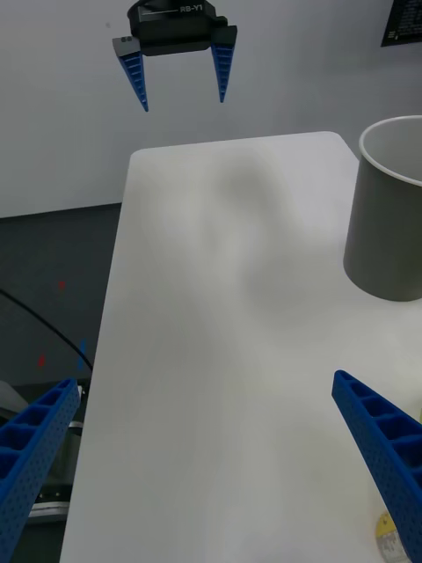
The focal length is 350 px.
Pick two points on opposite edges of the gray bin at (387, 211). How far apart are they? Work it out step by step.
Physical size ≈ 27.9 cm
Opposite edges: (382, 120), (382, 298)
Size in pixels = 298 - 120 = 178 px
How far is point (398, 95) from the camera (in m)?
1.773
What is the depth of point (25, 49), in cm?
147.3
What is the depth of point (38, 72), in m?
1.539
